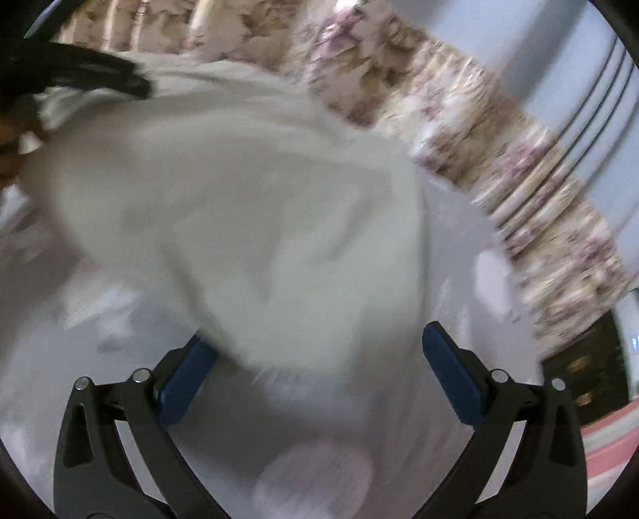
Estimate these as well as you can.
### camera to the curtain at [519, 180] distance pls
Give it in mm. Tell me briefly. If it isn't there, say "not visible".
Roughly 372 mm from the viewpoint.

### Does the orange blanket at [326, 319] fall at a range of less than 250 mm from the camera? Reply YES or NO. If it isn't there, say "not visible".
not visible

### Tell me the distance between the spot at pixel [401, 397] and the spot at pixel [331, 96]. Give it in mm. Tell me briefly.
approx 471 mm

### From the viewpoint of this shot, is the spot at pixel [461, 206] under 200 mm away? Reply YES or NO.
NO

